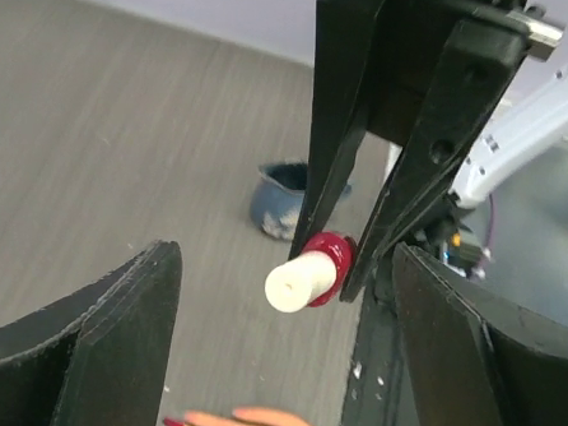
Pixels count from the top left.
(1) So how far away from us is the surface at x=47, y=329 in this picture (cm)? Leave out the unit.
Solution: 8
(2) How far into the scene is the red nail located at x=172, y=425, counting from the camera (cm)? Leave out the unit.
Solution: 53
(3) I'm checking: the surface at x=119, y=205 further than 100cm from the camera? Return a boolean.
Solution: false
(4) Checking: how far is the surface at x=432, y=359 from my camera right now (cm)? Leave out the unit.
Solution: 11
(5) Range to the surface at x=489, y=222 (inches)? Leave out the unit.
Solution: 27
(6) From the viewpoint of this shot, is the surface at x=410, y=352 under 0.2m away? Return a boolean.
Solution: true
